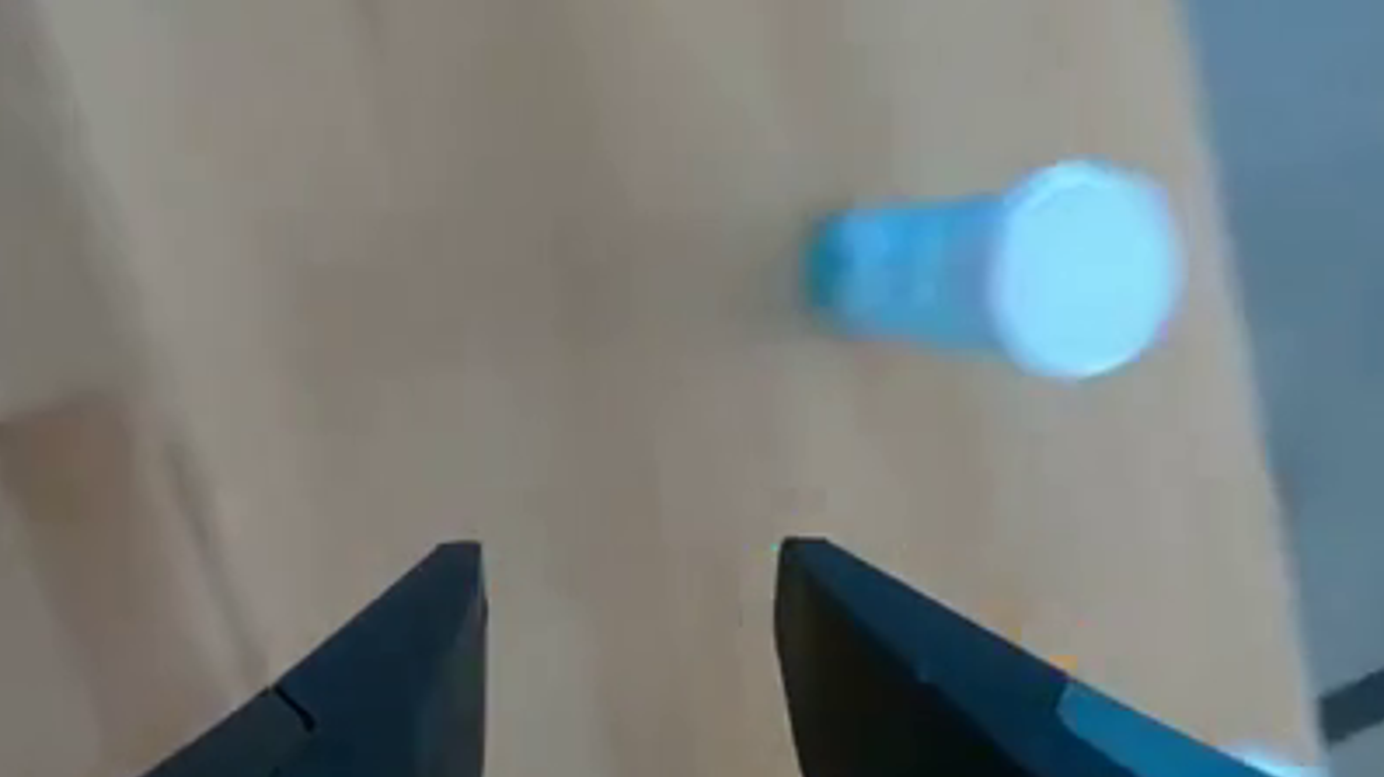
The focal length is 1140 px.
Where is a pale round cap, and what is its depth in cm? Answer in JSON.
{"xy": [1089, 263], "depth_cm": 14.5}
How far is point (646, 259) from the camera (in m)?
0.20
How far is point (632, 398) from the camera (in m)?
0.20
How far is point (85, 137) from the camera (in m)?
0.18
